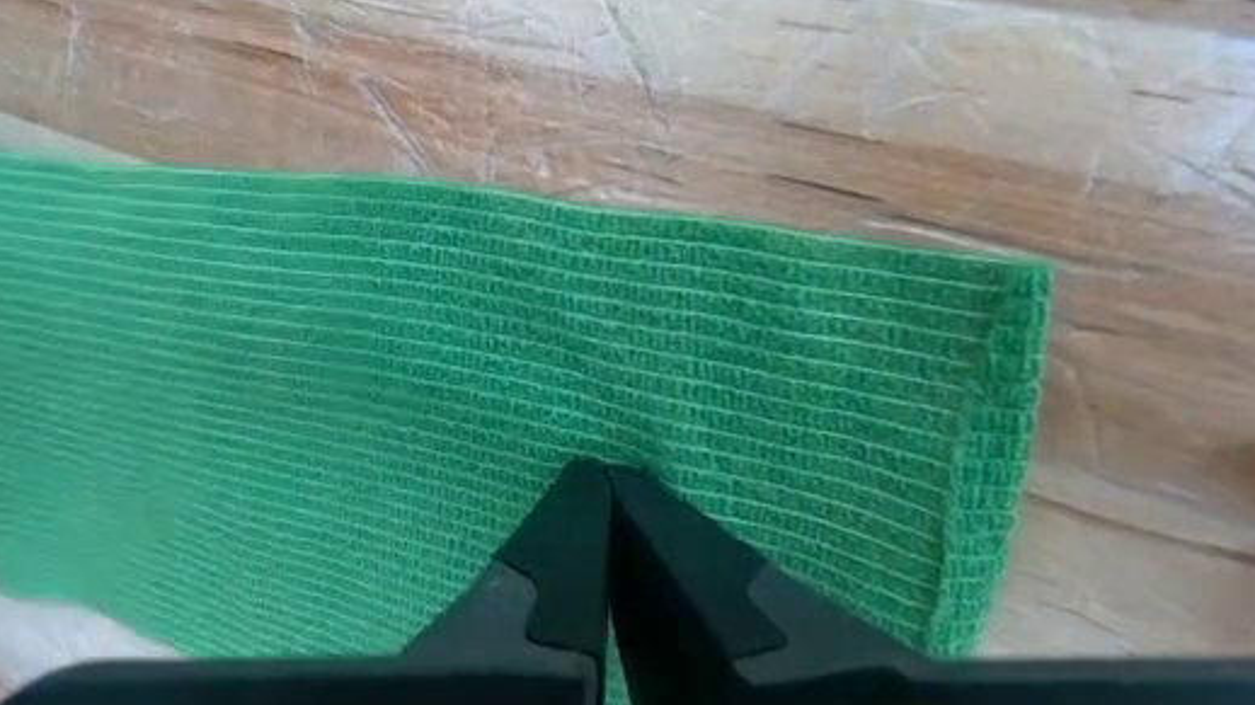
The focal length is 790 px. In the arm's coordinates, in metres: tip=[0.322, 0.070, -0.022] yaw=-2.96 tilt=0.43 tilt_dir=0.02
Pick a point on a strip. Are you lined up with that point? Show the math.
Strip: at (473, 427)
Spot straight below the gripper: (612, 493)
Error right in the image ≈ -0.018 m
Error up in the image ≈ 0.009 m
Image right, in the arm's axes = (cos(yaw), sin(yaw)) = (cos(-2.96), sin(-2.96)) = (-0.984, -0.181)
Image up, in the arm's axes = (-sin(yaw), cos(yaw)) = (0.181, -0.984)
Move = error right × image right + error up × image up = -0.018 × (-0.984, -0.181) + 0.009 × (0.181, -0.984) = (0.019, -0.006) m
Goal = tip + move = (0.322, 0.070) + (0.019, -0.006) = (0.341, 0.064) m
Distance to move = √(0.019² + (-0.006)²) = 0.01992 m
Lined up (within 0.02 m)? 0.01992 < 0.02, so yes
